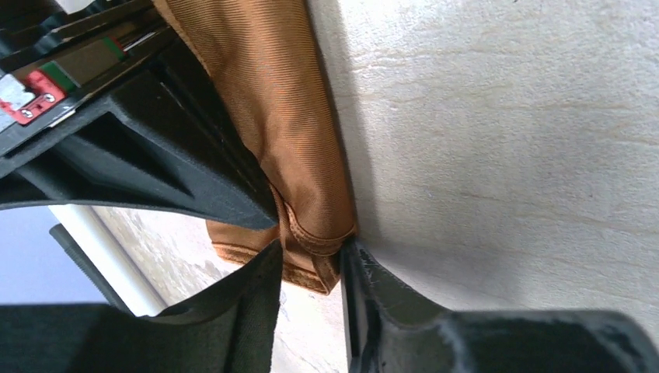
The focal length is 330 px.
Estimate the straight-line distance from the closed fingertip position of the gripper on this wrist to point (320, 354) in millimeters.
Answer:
115

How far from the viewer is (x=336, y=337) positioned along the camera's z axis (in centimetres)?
20.1

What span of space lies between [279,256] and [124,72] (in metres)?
0.082

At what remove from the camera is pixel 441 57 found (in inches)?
3.67

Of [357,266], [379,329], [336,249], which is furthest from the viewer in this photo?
[336,249]

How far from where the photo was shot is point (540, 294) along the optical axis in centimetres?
11.1

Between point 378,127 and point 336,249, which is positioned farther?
point 336,249

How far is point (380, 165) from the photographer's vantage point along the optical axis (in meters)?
0.122

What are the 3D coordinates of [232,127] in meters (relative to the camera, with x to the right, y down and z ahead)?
(-0.042, -0.025, 0.136)

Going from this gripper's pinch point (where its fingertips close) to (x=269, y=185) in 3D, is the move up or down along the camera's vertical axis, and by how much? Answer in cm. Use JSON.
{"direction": "up", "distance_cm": 2.7}

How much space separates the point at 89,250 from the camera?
0.352 meters

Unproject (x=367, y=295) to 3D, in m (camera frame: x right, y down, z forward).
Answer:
(0.009, 0.028, 0.087)

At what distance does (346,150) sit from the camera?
12.8 cm

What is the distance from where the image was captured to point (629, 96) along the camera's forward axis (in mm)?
75

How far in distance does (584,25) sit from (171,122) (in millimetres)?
116

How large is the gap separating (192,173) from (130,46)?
4.7 cm

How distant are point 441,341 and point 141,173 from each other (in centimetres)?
12.4

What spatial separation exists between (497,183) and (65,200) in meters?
0.158

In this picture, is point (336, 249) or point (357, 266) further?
point (336, 249)

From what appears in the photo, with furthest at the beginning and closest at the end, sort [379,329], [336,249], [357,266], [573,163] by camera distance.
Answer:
[336,249] > [357,266] > [573,163] > [379,329]

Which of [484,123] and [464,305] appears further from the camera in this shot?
[464,305]

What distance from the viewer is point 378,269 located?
0.107 meters

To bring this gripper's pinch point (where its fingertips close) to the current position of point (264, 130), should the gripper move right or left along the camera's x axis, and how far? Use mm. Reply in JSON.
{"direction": "left", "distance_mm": 18}

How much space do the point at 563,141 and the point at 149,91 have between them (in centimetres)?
12.1

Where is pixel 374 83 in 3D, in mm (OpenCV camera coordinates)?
(13, -34, 108)

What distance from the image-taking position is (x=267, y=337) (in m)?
0.113

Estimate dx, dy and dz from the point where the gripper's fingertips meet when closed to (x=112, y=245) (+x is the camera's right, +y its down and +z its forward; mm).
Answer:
(-236, 37, 214)
